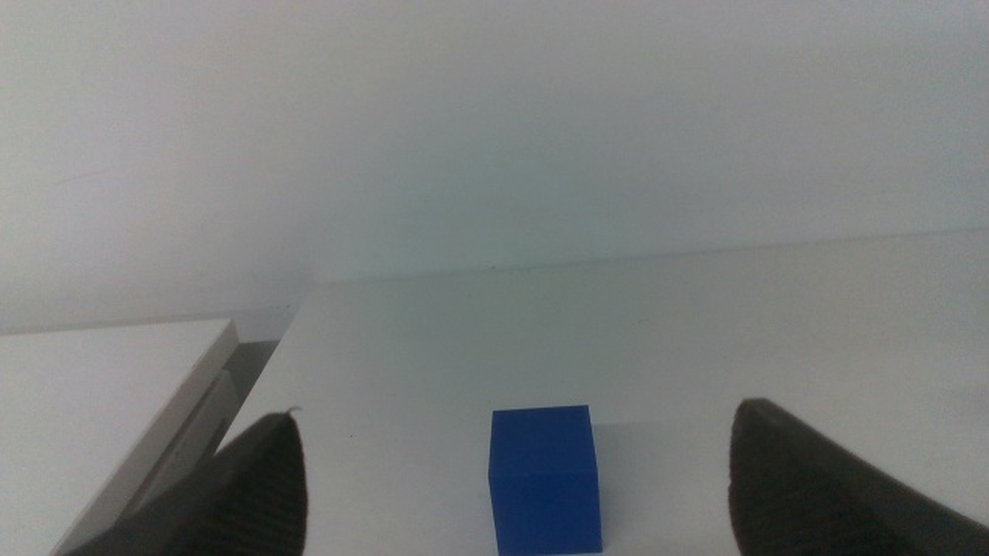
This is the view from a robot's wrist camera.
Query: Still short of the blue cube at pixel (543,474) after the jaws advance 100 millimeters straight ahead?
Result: yes
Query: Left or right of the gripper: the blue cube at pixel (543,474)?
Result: right
